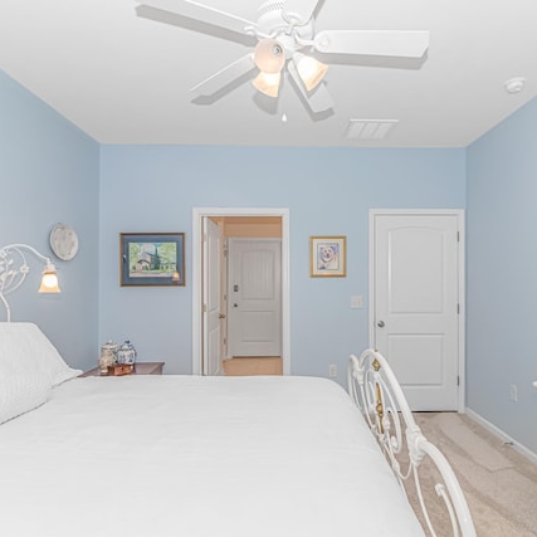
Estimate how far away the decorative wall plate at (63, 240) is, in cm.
322.5
